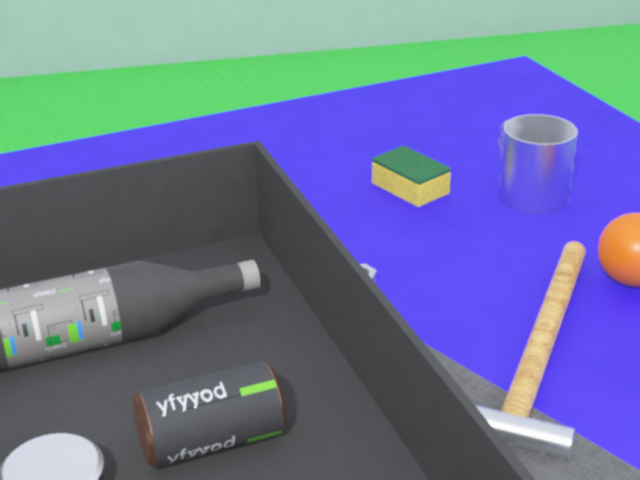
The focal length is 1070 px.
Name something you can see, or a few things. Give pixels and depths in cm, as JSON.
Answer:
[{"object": "hammer", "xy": [535, 367], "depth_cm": 99.8}, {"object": "can", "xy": [209, 413], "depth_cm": 89.7}]

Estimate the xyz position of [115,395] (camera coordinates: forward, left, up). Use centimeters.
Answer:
(100.5, 19.3, -14.7)

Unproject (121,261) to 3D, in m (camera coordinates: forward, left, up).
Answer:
(1.210, 0.225, -0.024)

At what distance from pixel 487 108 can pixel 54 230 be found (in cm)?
70.3

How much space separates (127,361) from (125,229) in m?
0.196

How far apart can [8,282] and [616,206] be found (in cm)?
72.7

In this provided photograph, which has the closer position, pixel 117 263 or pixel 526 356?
pixel 526 356

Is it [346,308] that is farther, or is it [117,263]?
[117,263]

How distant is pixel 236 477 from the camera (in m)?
0.908

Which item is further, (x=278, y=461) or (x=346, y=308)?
(x=346, y=308)

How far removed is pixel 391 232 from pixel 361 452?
390 mm

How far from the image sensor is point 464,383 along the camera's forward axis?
1.018 metres

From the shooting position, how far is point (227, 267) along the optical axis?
3.605ft

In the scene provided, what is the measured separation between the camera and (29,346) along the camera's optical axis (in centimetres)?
101.1

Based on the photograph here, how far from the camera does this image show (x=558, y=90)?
163.0 cm

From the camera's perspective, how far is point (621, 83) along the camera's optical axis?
3693mm

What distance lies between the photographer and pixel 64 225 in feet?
3.813

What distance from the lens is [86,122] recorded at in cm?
347.6
